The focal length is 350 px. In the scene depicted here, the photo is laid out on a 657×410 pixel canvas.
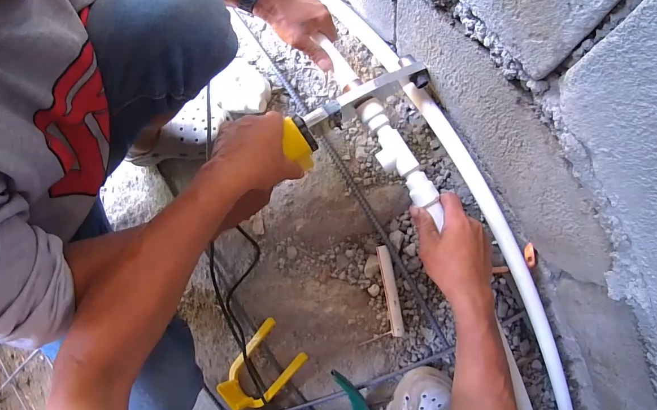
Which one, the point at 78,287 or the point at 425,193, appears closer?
the point at 78,287

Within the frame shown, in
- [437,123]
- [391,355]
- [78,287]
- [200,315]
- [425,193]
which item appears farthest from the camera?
[200,315]

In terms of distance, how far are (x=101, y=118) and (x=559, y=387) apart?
707mm

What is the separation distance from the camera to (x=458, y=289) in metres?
0.350

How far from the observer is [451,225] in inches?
14.87

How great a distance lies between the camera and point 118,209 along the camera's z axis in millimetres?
657

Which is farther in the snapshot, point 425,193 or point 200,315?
point 200,315

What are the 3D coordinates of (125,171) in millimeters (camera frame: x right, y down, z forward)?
(-441, -81, 666)

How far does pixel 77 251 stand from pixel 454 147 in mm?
479

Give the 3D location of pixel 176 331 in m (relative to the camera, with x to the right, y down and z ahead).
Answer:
(-0.175, 0.145, 0.356)

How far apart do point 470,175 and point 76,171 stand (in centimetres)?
48.6

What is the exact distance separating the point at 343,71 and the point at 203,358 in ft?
1.867

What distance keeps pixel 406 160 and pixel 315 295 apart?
11.17 inches

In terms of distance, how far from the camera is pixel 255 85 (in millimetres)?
562

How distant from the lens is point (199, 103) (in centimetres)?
58.9

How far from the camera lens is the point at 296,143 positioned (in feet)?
1.373

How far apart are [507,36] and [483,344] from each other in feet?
0.996

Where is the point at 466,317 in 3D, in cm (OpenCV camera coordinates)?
(15.2, 12.0, 34.4)

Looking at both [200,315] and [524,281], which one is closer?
[524,281]

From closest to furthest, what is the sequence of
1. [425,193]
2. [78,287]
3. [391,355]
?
[78,287], [425,193], [391,355]

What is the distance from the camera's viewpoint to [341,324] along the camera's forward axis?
0.564 m

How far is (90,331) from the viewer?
201mm

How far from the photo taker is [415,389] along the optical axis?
50.3 centimetres
